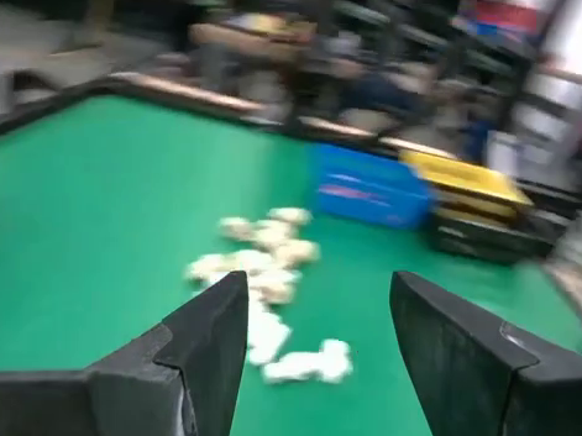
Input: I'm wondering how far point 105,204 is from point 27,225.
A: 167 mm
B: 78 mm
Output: B: 78 mm
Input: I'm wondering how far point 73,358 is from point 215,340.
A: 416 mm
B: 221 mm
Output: B: 221 mm
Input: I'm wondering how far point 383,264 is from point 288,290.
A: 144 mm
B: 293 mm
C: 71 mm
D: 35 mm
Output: A: 144 mm
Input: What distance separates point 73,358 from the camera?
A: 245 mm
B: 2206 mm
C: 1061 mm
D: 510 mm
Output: A: 245 mm
